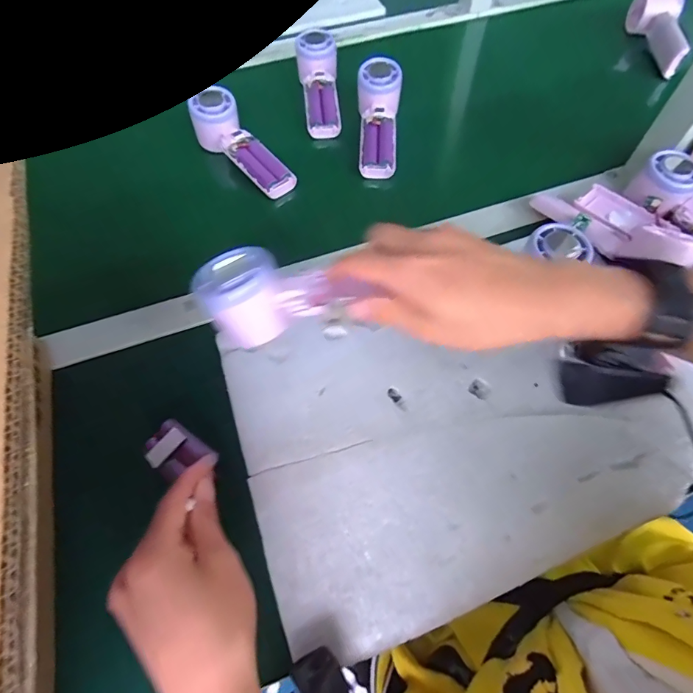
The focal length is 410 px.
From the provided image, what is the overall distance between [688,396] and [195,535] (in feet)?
1.327

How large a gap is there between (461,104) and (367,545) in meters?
0.815

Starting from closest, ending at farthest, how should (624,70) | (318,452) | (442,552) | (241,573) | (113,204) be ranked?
1. (241,573)
2. (442,552)
3. (318,452)
4. (113,204)
5. (624,70)

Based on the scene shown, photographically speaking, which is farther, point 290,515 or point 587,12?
point 587,12

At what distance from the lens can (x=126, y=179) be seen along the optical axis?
59.8 cm

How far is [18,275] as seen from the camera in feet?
0.614

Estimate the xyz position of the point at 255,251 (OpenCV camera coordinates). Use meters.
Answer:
(-0.066, -0.069, 0.303)

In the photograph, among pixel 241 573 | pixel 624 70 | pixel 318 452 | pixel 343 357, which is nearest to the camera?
pixel 241 573

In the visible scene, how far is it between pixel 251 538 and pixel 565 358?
26.0 centimetres

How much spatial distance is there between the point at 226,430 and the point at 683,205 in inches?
20.28

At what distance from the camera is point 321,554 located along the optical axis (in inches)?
12.24

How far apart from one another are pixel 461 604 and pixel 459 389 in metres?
0.164

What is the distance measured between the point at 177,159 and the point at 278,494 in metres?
0.529

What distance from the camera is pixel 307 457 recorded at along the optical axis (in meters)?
0.341

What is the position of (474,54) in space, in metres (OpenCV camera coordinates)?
(0.225, -0.516, 0.732)

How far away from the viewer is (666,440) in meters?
0.339

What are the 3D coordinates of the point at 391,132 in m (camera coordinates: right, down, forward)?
(0.056, -0.269, 0.522)

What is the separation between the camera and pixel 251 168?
0.498 m

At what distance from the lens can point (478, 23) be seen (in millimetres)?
691

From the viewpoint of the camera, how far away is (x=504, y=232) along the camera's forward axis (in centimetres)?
47.6

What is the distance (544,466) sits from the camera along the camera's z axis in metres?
0.334

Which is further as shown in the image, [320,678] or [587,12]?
[587,12]
